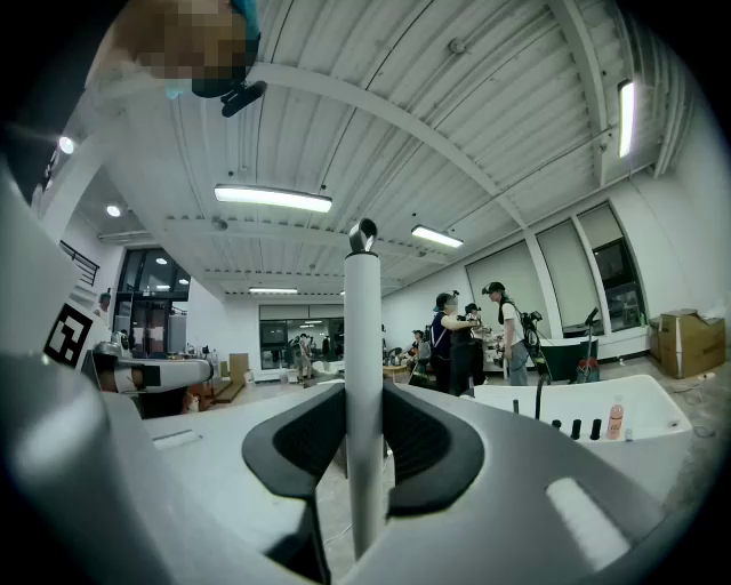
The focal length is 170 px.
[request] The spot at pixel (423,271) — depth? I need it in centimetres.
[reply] It's roughly 467.6 centimetres from the lens.
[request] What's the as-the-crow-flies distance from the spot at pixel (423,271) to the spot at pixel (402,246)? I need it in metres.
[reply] That's roughly 1.720 metres.
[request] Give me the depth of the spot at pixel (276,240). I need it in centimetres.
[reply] It's about 255.4 centimetres away.
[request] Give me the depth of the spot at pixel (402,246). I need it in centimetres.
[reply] That's 322.7 centimetres.
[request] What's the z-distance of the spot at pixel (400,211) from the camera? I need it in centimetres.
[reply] 230.1 centimetres.
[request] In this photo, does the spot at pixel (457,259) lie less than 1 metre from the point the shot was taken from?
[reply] nope
